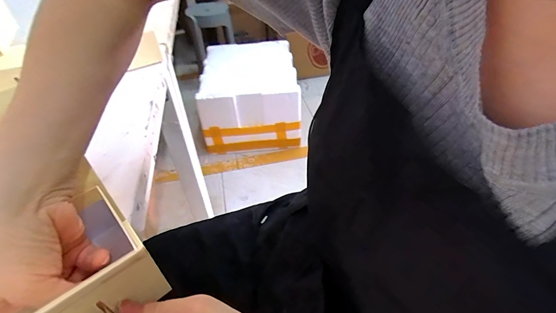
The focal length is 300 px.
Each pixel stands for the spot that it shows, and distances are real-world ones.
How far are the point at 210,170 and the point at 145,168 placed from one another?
1.07 m

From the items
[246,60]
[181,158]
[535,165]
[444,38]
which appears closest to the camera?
[535,165]

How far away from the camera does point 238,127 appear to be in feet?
4.52

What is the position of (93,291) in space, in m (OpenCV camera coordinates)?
(-0.117, 0.086, 0.189)

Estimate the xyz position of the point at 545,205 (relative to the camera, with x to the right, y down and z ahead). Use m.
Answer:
(0.104, 0.019, 0.115)

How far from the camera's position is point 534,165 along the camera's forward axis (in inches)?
4.40

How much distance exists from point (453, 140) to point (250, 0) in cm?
20.2

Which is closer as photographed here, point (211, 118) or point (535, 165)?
point (535, 165)

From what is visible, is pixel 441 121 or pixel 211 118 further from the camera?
pixel 211 118

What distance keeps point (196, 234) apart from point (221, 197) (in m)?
0.83

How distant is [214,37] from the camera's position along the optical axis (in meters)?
2.37

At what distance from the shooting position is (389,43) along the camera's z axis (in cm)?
18.6

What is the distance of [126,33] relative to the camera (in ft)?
0.83

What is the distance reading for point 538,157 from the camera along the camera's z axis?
111mm

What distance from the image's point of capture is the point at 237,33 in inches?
80.95

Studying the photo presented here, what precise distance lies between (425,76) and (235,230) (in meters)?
0.40

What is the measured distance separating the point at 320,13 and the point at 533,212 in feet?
0.66

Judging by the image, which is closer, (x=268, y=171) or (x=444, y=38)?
(x=444, y=38)

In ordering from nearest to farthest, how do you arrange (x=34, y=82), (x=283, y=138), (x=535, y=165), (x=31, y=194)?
(x=535, y=165) < (x=31, y=194) < (x=34, y=82) < (x=283, y=138)

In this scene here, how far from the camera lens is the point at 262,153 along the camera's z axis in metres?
1.49

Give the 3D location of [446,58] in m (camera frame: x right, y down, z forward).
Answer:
(0.090, -0.052, 0.159)

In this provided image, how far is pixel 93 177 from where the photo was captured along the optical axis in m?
0.26

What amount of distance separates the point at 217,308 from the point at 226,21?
1.99m
